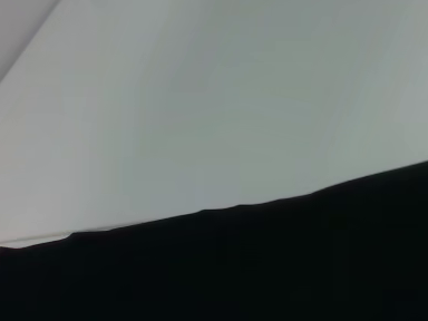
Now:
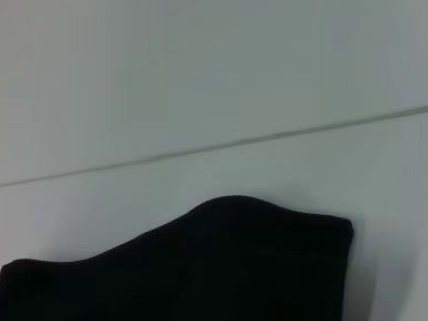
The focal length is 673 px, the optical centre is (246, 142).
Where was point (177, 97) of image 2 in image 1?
[180, 169]
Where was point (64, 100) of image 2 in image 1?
[83, 168]
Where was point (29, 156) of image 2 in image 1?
[47, 215]
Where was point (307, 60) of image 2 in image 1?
[291, 144]
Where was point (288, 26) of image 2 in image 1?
[279, 114]
